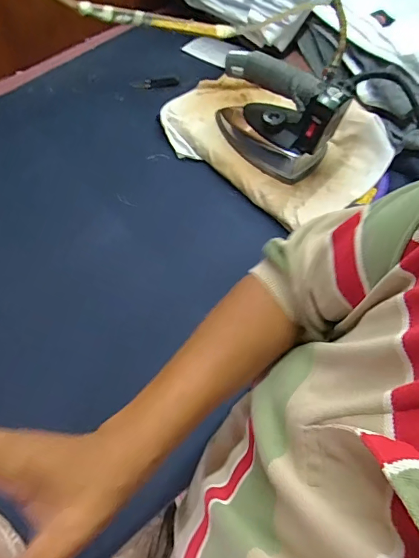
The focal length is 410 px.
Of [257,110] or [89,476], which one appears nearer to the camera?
[89,476]

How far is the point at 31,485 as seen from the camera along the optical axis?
20.2cm

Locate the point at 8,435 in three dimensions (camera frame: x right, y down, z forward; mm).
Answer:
(-114, 89, 227)

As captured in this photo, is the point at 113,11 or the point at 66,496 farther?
the point at 113,11

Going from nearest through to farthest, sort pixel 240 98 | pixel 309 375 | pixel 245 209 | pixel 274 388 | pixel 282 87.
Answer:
pixel 309 375 < pixel 274 388 < pixel 282 87 < pixel 245 209 < pixel 240 98

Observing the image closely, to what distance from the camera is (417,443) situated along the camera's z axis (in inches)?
7.03

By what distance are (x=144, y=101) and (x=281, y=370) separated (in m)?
0.678

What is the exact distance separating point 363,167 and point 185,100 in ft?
1.087

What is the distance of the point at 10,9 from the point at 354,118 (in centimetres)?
63.5

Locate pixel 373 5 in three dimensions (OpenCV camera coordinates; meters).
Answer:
(0.327, -0.546, 0.862)

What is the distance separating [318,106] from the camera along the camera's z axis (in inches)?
22.67

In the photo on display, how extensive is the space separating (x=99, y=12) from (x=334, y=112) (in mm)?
405

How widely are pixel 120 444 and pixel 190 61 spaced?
0.806 metres

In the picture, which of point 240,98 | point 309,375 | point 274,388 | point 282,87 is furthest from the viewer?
point 240,98

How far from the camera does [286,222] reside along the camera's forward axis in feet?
2.064

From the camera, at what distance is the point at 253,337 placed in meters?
0.324

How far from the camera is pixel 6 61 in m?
0.837

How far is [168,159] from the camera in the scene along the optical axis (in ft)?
2.363

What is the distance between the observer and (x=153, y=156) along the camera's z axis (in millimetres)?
723

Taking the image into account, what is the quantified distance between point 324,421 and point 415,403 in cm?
5.3

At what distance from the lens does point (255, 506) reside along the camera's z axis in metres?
0.262

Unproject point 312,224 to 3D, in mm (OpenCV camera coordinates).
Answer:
(85, -45, 347)

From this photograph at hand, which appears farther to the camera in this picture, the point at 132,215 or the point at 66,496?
the point at 132,215
